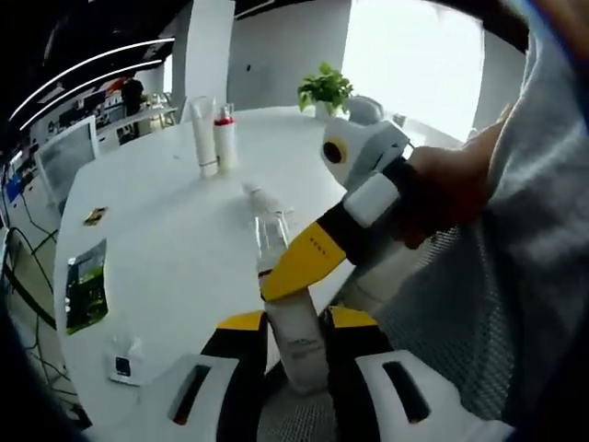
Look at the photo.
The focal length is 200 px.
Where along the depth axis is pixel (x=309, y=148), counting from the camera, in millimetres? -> 615 millimetres
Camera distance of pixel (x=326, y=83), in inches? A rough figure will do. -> 36 inches
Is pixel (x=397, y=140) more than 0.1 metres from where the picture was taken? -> Yes
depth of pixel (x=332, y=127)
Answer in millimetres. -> 159 millimetres
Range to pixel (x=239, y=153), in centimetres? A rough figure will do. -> 53 centimetres
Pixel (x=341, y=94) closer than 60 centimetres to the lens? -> No
